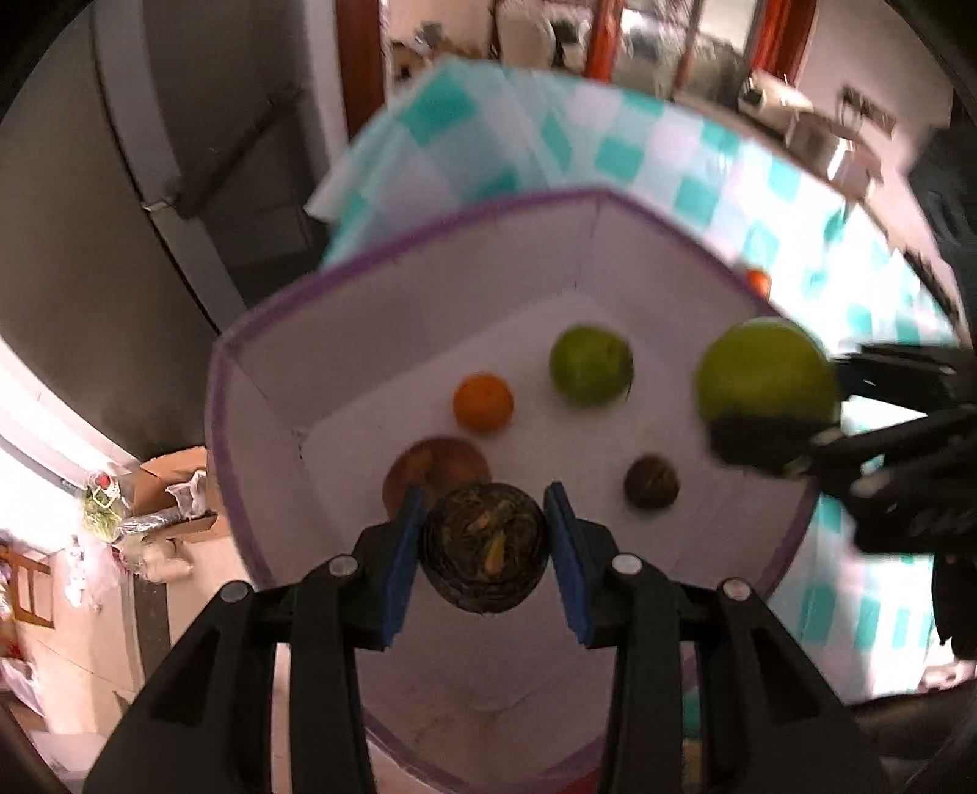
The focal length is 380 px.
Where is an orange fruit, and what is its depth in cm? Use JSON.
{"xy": [483, 404], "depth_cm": 25.0}
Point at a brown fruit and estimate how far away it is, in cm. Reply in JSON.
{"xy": [428, 471], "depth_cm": 20.0}
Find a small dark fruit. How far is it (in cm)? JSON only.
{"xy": [652, 483], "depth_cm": 23.8}
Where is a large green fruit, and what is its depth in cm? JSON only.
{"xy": [767, 382], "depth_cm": 11.0}
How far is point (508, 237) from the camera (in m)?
0.249
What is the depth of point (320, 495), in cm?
24.1
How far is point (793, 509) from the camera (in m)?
0.153
